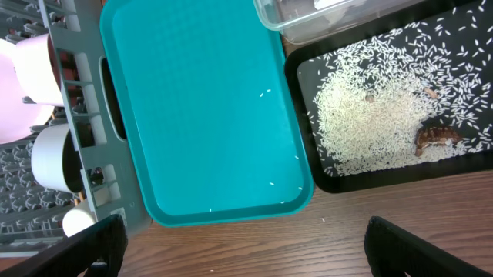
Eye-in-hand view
* **the small cup @ column 55, row 160 span:** 9.7 cm
* **farther object (the black tray | the small cup @ column 55, row 160):** the small cup
